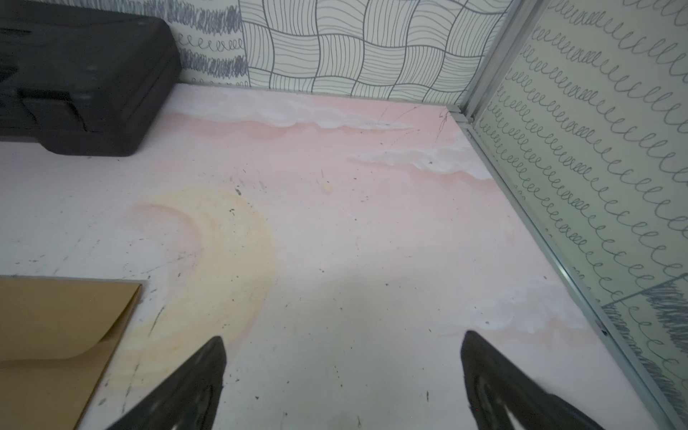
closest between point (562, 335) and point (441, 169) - point (562, 335)
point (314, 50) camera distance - 36 cm
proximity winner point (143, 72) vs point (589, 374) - point (589, 374)
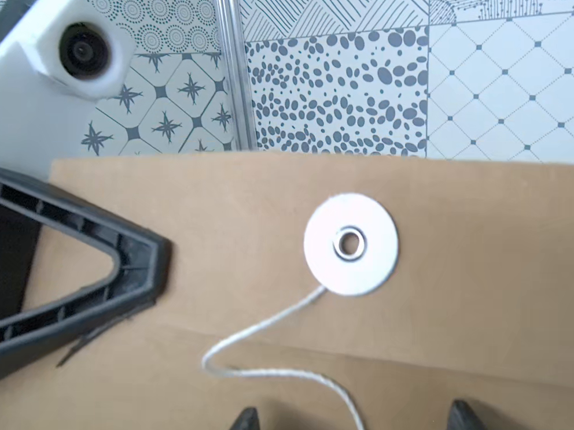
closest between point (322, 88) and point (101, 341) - point (101, 341)
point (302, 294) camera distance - 10 cm
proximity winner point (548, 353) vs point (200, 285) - point (548, 353)
